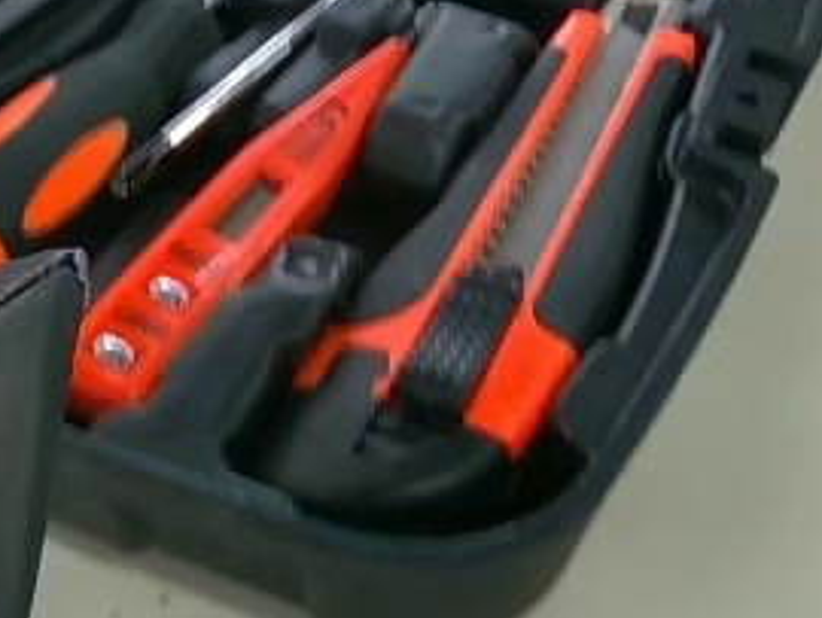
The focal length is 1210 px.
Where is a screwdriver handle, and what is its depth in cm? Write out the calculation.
Location: (47, 150)
Edge pixels: (11, 100), (101, 191)
Size in the image = √((101 - 11)² + (191 - 100)²) = 128 px
Real size ≈ 2.3 cm
Depth = focal length × real size / size in the image = 1210 × 2.3 / 128 = 21.7 cm
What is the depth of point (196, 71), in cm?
24.1
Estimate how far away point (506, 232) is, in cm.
21.1
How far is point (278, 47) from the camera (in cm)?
24.6
